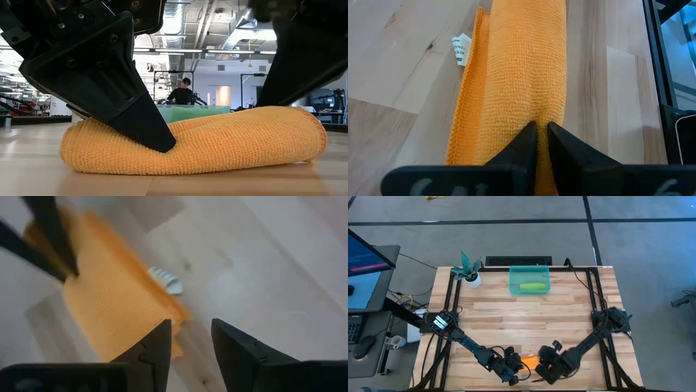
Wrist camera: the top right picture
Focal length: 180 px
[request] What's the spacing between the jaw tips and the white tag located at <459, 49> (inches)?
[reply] 2.9
